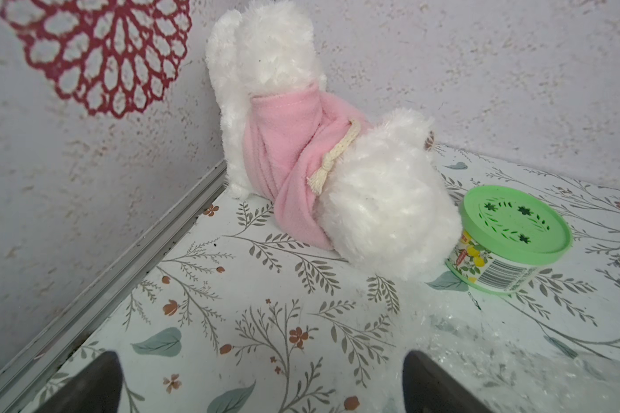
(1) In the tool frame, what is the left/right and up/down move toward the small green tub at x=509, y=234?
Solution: 164 millimeters right, then 23 millimeters down
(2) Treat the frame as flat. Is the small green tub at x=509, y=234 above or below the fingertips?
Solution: Above
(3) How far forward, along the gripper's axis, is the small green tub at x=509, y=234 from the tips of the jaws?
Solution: About 107 millimeters
